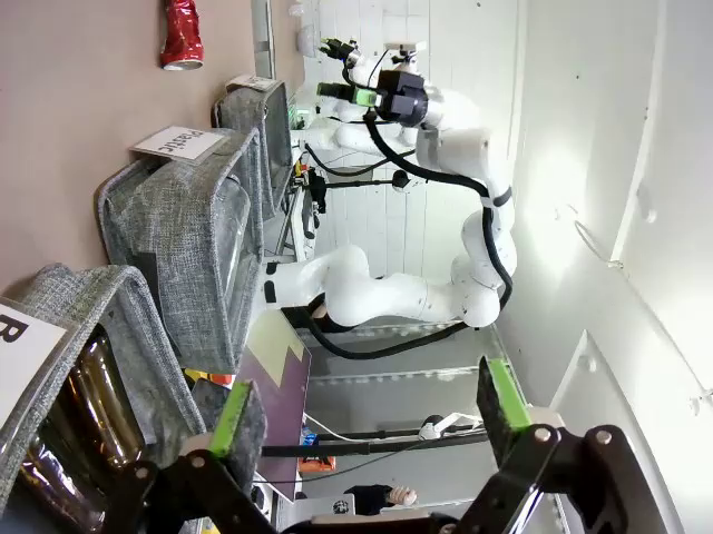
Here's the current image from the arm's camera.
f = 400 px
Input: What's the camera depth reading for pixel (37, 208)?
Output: About 0.23 metres
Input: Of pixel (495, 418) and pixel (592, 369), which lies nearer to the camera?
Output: Pixel (495, 418)
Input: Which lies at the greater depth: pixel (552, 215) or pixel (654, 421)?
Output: Pixel (552, 215)
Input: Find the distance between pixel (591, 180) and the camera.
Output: About 2.12 metres
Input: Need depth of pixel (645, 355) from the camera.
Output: About 1.68 metres
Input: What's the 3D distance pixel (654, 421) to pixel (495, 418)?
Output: About 2.18 metres
